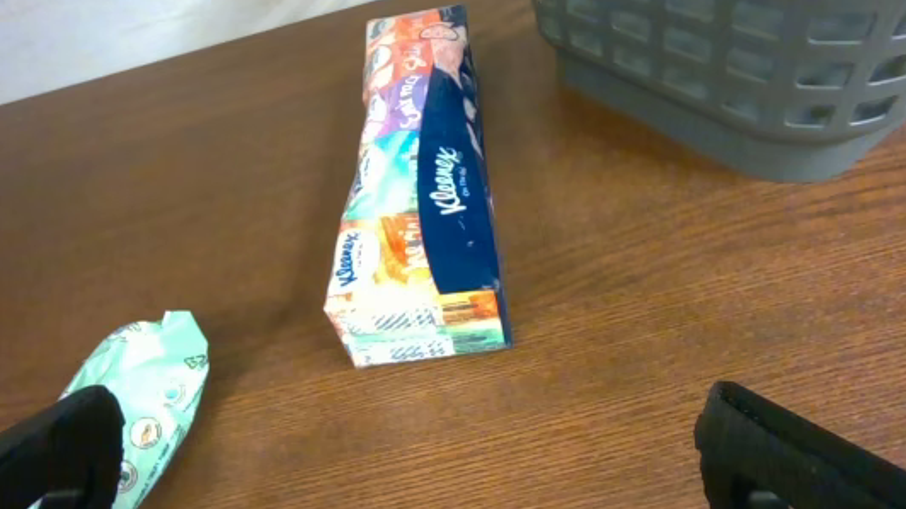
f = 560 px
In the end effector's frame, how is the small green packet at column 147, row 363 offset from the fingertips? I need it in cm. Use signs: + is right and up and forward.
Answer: (-12.5, -9.1, 12.0)
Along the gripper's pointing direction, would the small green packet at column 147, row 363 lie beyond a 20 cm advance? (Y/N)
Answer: N
